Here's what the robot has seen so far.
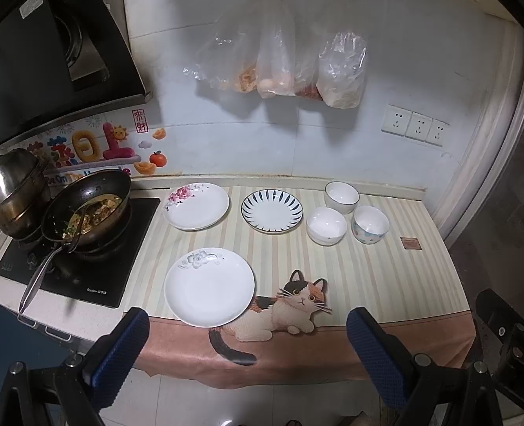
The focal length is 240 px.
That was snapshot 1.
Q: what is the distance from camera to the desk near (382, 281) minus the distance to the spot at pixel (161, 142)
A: -14.1 cm.
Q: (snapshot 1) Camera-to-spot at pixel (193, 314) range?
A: 49.5 cm.
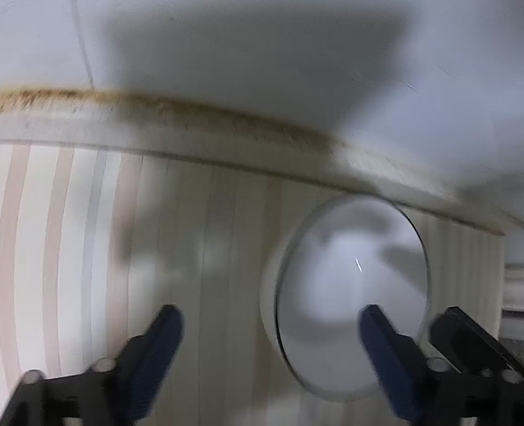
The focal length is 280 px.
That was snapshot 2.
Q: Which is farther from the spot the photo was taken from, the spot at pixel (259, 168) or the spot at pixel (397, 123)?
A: The spot at pixel (259, 168).
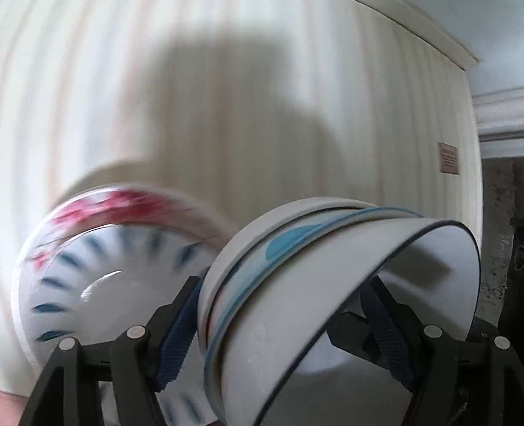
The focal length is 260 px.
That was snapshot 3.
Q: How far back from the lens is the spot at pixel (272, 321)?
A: 7.0 cm.
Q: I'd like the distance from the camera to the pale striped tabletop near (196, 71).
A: 19.8 cm.
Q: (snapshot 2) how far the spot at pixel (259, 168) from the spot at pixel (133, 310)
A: 12.2 cm.
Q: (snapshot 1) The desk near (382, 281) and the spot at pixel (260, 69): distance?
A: 61.8 cm.
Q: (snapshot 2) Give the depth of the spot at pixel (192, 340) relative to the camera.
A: 16.2 cm.
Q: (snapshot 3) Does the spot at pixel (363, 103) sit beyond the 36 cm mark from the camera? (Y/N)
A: N.
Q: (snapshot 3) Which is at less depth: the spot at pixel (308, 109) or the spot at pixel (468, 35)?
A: The spot at pixel (308, 109).
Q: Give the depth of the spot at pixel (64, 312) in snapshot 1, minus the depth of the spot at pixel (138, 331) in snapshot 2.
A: 30.1 cm.
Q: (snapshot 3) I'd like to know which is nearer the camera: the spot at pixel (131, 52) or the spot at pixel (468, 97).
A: The spot at pixel (131, 52).
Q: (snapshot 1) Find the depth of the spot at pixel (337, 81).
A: 44.7 cm.
